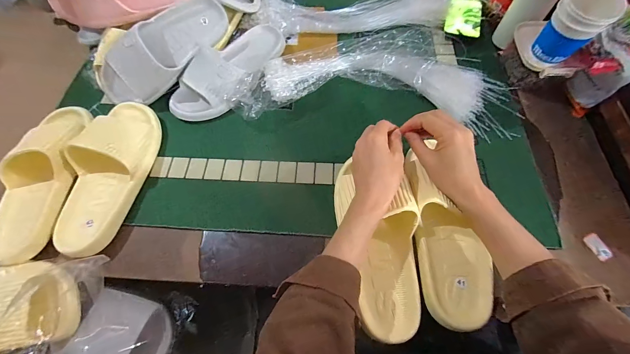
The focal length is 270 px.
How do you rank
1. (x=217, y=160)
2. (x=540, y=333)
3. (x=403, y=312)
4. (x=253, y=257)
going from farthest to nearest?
(x=217, y=160) > (x=253, y=257) > (x=403, y=312) > (x=540, y=333)

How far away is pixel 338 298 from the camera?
0.274 meters

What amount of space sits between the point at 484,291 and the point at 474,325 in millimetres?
45

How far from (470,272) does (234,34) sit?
62.5 centimetres

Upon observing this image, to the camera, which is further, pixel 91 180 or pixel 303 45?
pixel 303 45

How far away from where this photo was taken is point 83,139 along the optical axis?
41.0 cm

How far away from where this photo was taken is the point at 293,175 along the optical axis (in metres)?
0.450

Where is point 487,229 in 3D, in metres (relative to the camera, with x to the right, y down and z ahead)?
(0.207, 0.063, 0.329)

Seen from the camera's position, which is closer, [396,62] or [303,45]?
[396,62]

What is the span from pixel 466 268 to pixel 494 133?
240 millimetres

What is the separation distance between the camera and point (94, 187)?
1.382 ft

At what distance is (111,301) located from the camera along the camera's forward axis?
407mm

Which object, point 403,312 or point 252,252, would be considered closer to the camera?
point 403,312

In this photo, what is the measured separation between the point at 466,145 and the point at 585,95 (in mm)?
328

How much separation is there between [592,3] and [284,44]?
0.497m

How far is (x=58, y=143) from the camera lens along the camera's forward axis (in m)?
0.423

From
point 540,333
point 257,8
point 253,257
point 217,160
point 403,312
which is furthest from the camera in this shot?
point 257,8

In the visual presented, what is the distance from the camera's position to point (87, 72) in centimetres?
53.9

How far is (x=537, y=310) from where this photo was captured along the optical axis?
0.922ft

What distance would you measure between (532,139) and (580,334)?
331 mm

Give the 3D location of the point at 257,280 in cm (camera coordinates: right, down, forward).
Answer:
(-8.2, 14.9, 39.1)

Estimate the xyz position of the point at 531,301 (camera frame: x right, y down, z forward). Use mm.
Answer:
(227, 131, 287)

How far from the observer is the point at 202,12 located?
509 millimetres
